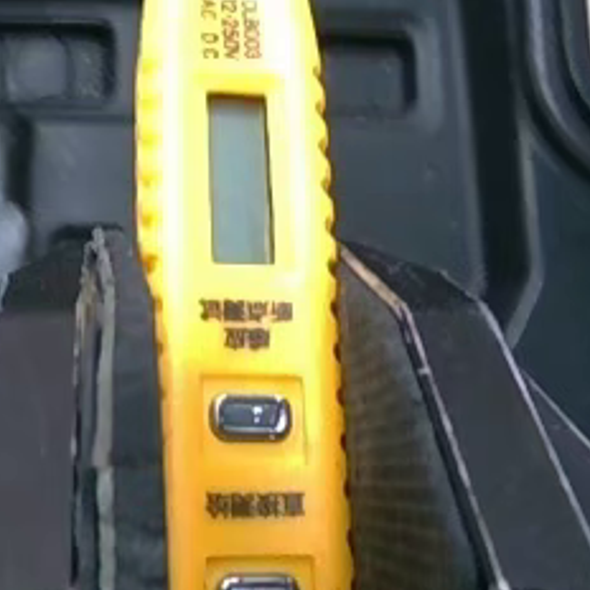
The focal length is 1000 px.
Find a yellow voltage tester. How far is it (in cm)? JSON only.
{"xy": [232, 171], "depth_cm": 9.4}
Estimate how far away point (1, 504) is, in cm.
6.0
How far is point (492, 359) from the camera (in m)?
0.070
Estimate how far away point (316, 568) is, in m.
0.082
